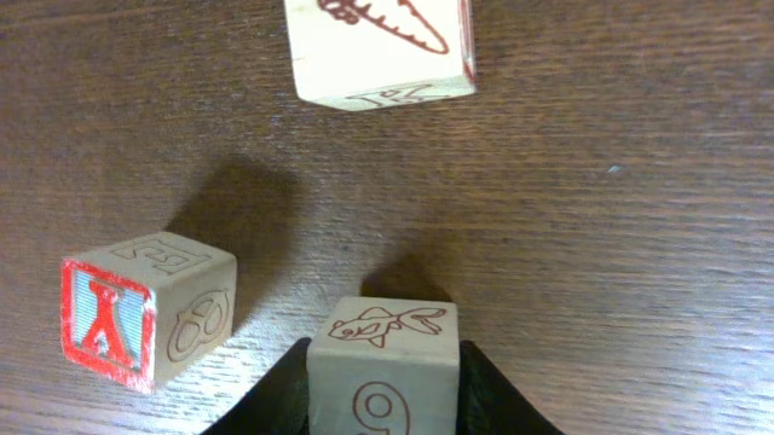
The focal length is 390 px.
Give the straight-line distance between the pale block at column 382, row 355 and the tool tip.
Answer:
roughly 1.9 centimetres
